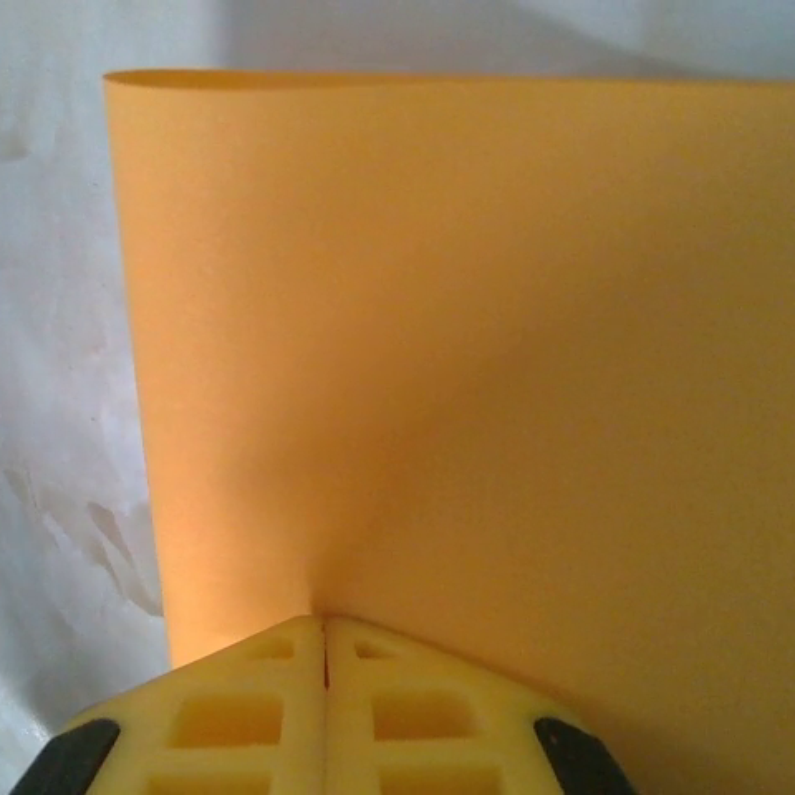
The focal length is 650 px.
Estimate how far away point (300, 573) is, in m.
0.09
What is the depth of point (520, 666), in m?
0.07
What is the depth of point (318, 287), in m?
0.07
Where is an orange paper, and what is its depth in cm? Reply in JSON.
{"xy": [494, 346], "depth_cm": 6.2}
